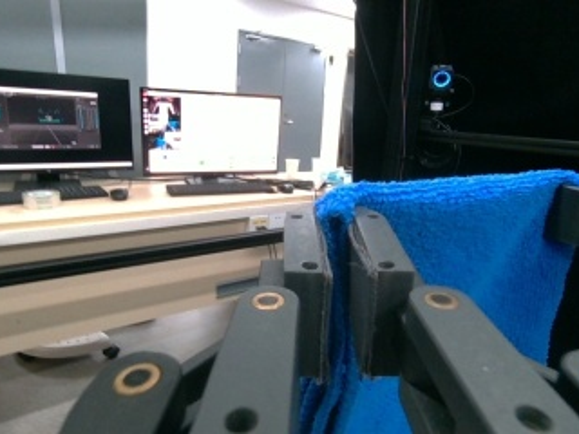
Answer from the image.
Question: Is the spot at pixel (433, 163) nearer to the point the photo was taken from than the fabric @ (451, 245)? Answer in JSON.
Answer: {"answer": false}

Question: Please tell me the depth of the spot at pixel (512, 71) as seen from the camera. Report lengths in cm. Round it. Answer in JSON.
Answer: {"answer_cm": 119}

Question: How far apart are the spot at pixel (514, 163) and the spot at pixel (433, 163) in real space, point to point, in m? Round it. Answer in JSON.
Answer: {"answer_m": 0.28}

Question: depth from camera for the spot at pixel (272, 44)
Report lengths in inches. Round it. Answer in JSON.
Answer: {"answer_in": 180}

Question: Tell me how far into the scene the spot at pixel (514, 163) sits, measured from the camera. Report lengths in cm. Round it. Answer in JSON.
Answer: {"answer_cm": 122}

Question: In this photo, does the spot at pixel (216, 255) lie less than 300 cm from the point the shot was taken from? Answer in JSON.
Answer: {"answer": true}

